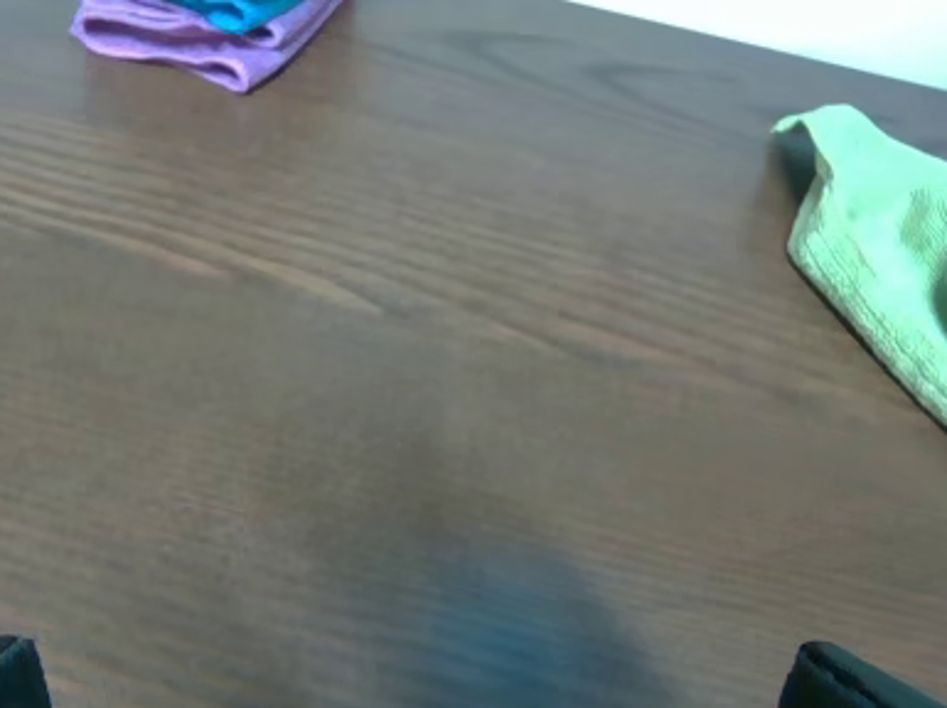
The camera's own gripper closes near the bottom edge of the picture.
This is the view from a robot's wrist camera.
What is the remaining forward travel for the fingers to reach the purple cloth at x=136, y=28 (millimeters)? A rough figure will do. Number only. 377
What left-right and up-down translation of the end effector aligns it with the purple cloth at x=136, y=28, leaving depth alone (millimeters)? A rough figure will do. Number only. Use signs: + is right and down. -139, -64
